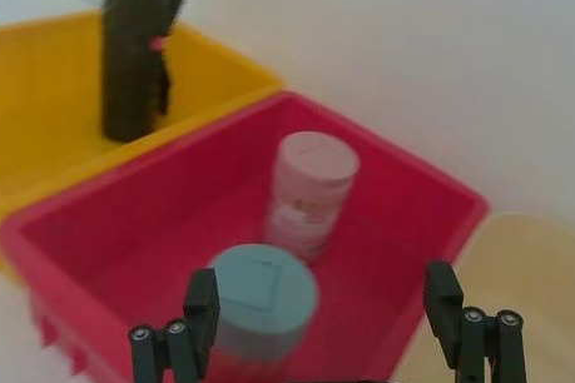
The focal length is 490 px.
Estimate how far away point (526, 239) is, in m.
0.327
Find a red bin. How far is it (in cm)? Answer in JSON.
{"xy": [407, 207], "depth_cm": 35.4}
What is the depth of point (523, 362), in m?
0.137
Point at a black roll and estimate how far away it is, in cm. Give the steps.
Location: (140, 33)
Opposite edges: (101, 28), (169, 35)
Span in pixels = sqrt((169 - 101)**2 + (35 - 28)**2) = 68 px
True span ~ 4.5 cm
Depth = focal length * true span / span in pixels = 490 * 4.5 / 68 = 32.4 cm
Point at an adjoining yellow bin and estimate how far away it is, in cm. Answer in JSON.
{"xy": [1, 88], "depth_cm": 37.3}
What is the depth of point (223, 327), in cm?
19.8
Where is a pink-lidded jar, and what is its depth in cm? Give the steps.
Location: (312, 195)
Opposite edges: (273, 177), (343, 210)
Span in pixels = sqrt((343 - 273)**2 + (210 - 177)**2) = 77 px
True span ~ 4.8 cm
Depth = focal length * true span / span in pixels = 490 * 4.8 / 77 = 30.5 cm
